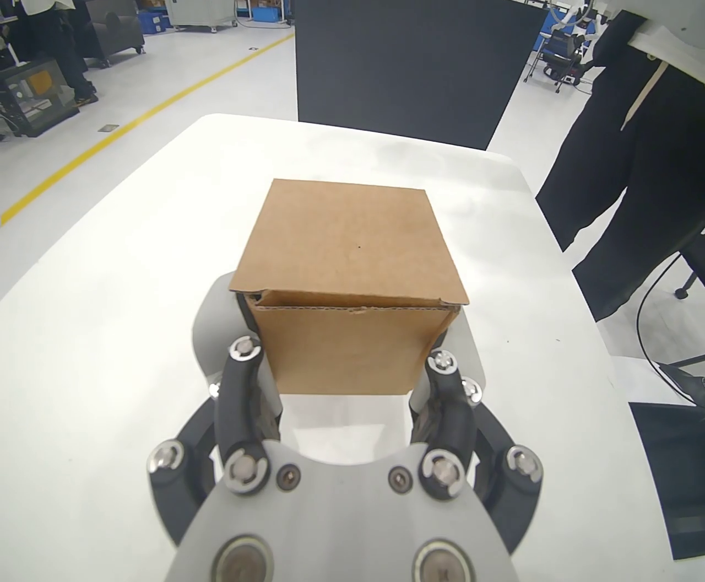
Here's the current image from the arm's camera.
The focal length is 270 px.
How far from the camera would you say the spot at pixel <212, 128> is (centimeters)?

45.7 centimeters or so.

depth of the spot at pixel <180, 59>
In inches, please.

About 116.0 inches from the camera.

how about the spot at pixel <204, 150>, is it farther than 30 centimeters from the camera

yes

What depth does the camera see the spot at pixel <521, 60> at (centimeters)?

Roughly 74.7 centimeters.

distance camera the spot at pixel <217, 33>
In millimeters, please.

The depth is 4007 millimeters.

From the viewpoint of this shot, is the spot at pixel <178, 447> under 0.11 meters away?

yes

